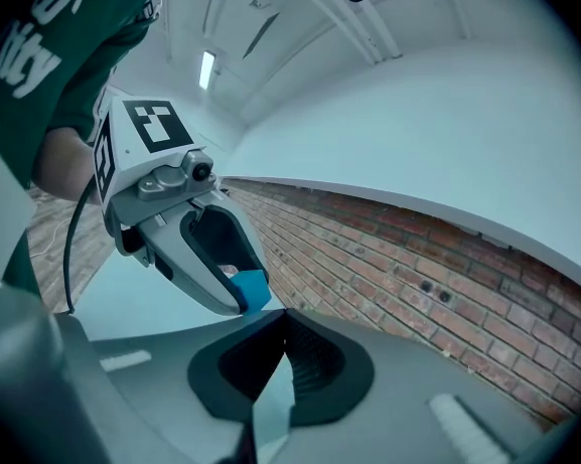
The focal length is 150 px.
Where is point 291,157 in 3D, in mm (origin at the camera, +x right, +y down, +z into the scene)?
(8, -614, 1190)

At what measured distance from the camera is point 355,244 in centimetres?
66.1

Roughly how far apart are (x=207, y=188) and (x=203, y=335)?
128 millimetres

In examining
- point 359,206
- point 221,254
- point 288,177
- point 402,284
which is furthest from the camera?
point 288,177

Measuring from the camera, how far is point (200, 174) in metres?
0.12

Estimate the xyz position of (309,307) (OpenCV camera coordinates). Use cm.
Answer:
(9.3, 36.8, 69.4)

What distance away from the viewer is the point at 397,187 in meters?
0.49

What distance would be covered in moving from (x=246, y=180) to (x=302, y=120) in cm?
125.4

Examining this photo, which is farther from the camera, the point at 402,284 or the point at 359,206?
the point at 359,206

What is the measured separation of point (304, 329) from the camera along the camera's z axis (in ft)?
0.28

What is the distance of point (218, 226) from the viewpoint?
5.85 inches

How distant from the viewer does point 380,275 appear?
53.5cm

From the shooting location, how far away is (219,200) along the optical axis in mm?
146

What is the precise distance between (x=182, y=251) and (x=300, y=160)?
112.3 cm

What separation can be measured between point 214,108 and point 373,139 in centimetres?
457.8

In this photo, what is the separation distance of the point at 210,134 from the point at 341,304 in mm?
4662

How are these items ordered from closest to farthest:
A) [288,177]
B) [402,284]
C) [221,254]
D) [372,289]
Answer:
[221,254], [402,284], [372,289], [288,177]

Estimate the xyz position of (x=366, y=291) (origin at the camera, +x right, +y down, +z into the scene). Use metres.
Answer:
(0.301, 0.235, 0.547)

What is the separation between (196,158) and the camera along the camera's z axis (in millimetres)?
110

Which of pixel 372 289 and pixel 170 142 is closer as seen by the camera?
pixel 170 142

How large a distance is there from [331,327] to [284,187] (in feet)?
4.37

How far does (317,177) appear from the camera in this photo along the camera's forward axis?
852 millimetres
